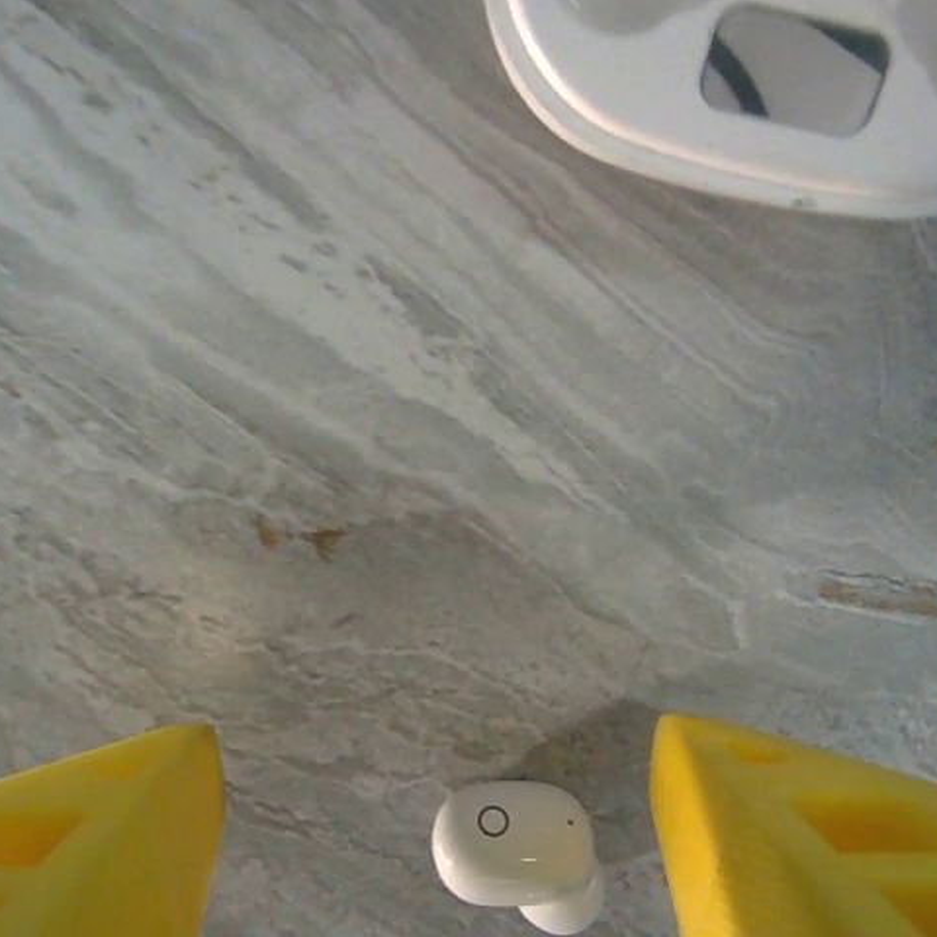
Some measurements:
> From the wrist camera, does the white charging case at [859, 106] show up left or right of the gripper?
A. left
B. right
B
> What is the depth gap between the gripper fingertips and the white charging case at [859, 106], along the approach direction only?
5 millimeters.
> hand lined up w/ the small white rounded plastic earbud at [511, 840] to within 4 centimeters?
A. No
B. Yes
B
